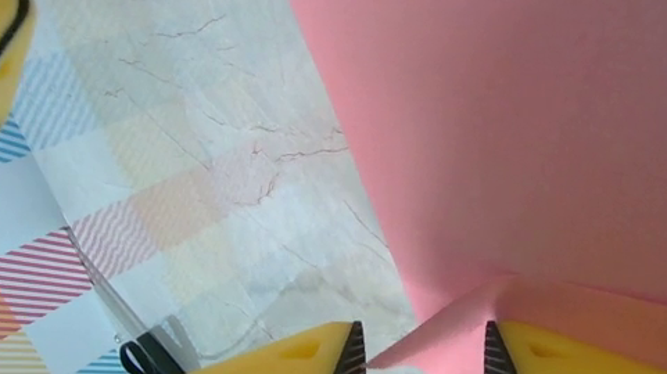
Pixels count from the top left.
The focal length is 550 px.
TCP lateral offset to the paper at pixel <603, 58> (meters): 0.02 to the right
